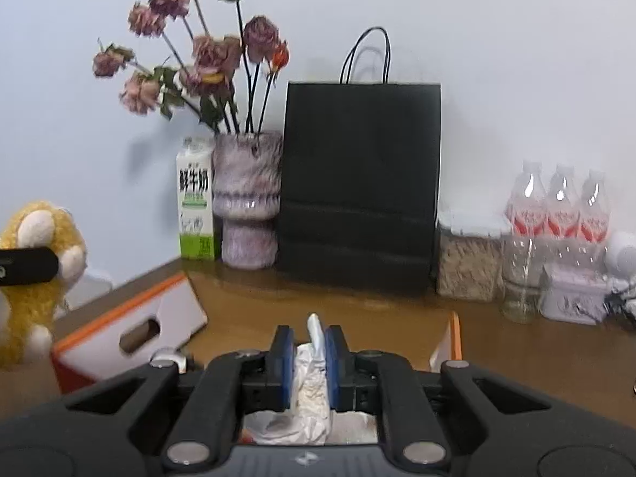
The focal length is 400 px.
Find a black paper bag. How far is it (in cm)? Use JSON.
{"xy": [361, 179], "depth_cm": 61.1}
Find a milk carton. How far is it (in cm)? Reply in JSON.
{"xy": [195, 204], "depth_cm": 74.7}
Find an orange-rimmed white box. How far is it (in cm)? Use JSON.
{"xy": [129, 326], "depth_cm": 38.6}
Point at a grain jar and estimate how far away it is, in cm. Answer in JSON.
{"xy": [469, 256], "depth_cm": 57.8}
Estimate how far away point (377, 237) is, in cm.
61.9
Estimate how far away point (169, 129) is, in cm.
84.7
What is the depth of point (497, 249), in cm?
56.2
